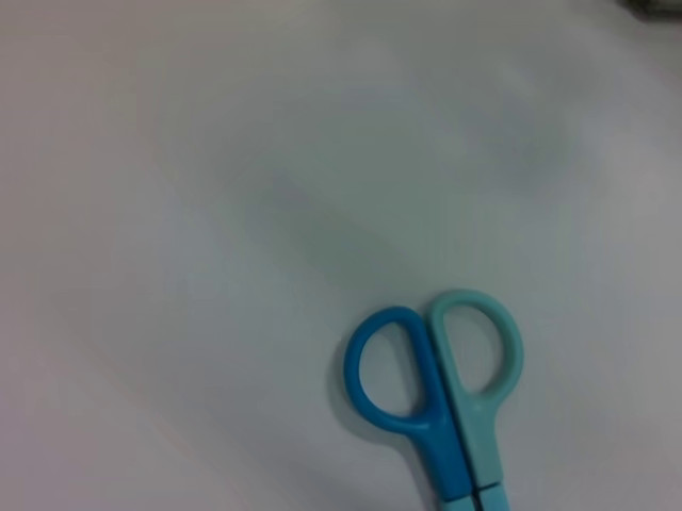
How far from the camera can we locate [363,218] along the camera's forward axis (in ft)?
0.626

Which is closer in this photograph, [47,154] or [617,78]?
[47,154]

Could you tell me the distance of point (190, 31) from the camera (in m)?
0.190

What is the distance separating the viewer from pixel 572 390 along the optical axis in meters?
0.193

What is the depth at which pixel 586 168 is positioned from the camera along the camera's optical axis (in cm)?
20.2

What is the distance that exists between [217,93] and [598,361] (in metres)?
0.138

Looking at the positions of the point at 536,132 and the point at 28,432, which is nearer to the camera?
the point at 28,432

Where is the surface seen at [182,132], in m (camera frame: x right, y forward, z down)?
(-0.043, 0.186, -0.036)

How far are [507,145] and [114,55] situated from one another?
0.119 meters

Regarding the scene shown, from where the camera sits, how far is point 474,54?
7.94 inches

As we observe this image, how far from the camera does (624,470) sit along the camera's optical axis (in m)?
0.193

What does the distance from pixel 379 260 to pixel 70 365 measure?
0.294ft

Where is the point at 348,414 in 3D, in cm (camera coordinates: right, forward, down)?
(0.4, 18.4, 4.4)

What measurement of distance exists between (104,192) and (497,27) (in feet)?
0.421

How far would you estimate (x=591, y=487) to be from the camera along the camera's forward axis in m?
0.191

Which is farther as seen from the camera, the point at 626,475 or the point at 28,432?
the point at 626,475

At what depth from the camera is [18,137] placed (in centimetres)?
18.0

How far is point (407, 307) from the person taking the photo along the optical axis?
18.9cm

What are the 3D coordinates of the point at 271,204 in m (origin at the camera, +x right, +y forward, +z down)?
(-0.018, 0.187, -0.015)

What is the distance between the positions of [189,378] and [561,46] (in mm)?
152

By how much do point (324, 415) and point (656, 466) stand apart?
10.1 cm
